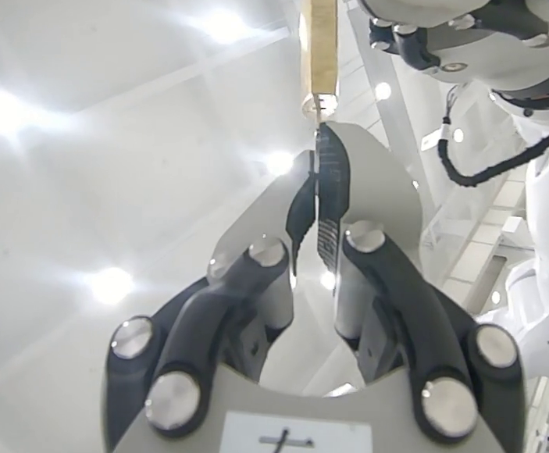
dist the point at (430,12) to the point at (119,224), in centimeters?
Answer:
296.0 cm.
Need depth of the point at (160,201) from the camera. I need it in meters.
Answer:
2.965 m.
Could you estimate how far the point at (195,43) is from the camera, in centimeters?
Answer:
287.8 cm.
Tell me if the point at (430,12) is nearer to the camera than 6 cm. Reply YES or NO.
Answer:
NO.
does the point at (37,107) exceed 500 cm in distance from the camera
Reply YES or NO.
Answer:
NO.
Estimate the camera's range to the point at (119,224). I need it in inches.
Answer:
111.1 in.
